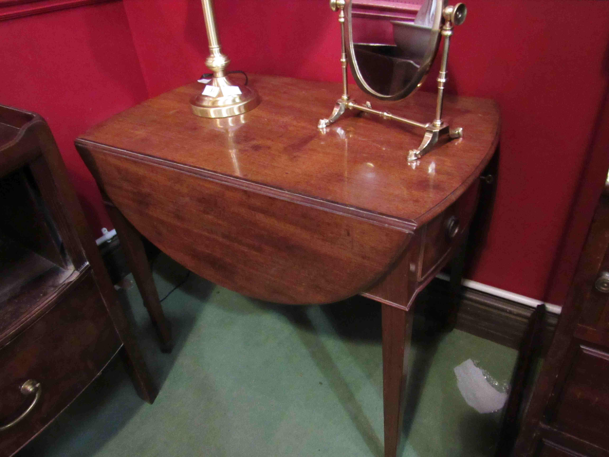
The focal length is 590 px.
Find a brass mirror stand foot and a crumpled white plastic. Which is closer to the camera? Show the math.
Brass mirror stand foot: at (433, 139), depth ~ 113.0 cm
Crumpled white plastic: at (478, 389), depth ~ 149.6 cm
Comparison: 113.0 < 149.6
Closer: brass mirror stand foot
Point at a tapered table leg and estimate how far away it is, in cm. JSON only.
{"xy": [141, 274], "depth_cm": 150.6}
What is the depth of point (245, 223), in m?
1.14
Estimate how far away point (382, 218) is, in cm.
99.3
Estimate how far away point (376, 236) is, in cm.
100.7
